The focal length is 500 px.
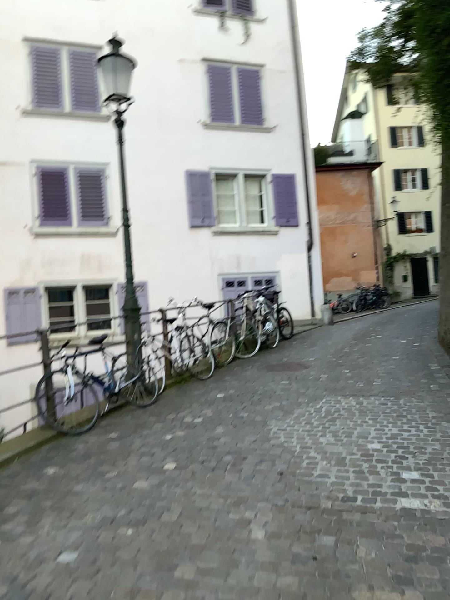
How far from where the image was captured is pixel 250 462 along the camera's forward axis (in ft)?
11.7

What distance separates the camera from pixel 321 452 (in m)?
3.68

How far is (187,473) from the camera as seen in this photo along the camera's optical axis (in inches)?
135

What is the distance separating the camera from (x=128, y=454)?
3857mm

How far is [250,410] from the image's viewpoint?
15.9 feet

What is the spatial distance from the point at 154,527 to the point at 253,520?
0.53 m

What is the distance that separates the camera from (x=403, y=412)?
4488 mm

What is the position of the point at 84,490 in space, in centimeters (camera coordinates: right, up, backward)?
(-90, -127, -324)

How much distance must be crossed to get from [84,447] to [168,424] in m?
0.82

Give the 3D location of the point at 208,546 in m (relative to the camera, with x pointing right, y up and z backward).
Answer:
(-0.08, -1.25, -2.49)

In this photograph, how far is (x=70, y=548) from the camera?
2.53m

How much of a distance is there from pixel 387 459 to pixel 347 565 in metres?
1.32

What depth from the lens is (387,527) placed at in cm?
260

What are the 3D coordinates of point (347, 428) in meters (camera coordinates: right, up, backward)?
(1.02, -1.12, -4.15)

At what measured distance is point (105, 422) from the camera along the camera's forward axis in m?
4.75
